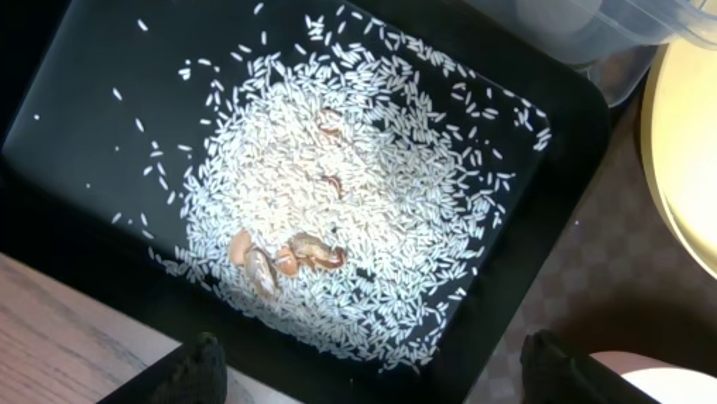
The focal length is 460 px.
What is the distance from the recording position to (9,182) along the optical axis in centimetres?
23.9

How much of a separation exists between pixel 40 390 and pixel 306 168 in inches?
7.54

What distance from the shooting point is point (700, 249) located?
235 millimetres

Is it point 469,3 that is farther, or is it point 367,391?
point 367,391

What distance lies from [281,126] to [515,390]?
0.190 metres

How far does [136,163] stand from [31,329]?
109 mm

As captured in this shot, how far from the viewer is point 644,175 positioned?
237 millimetres

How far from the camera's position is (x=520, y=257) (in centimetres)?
22.4

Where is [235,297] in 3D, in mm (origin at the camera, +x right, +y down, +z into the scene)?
(-65, 50, 244)

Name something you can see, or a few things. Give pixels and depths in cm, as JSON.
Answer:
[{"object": "black tray", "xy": [72, 68], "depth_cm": 23.3}]

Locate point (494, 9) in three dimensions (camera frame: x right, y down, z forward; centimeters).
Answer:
(6.6, -9.3, 21.7)

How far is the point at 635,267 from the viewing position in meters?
0.242

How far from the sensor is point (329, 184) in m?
0.232

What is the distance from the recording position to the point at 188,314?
22.8 cm

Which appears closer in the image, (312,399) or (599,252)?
(312,399)

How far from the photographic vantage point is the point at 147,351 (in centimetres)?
25.2

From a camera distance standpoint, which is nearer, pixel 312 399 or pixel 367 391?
pixel 312 399

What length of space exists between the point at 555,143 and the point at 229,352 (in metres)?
0.192
